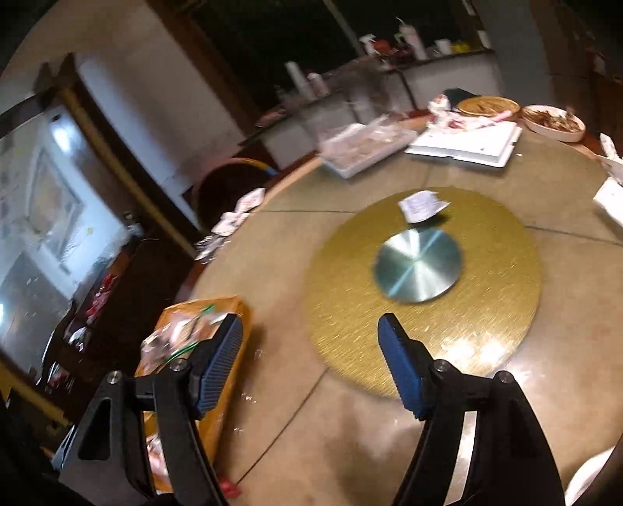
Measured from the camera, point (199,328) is 12.4 in away.
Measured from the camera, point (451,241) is 10.4 in away.
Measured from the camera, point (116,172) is 41.5 in away.
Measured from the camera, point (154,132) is 50.0 in away.
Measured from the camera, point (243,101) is 49.8 in away.
